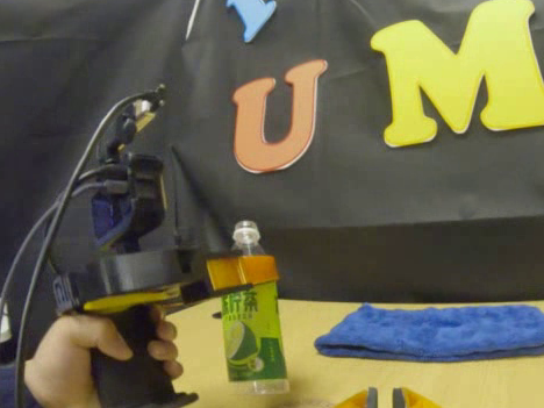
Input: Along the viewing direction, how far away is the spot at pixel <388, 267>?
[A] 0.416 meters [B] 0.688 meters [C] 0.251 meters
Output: [B]
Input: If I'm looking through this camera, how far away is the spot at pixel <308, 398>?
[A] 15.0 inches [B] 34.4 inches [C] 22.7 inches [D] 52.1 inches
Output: [A]
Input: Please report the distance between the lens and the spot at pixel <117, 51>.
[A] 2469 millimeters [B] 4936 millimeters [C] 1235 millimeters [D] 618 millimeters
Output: [C]
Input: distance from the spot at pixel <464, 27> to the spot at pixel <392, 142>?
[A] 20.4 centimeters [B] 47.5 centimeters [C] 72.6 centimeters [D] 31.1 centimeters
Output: [D]
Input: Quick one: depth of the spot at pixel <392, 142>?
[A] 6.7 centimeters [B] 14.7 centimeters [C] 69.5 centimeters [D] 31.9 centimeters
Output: [C]
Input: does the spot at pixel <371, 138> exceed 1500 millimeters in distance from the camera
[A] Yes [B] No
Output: [B]
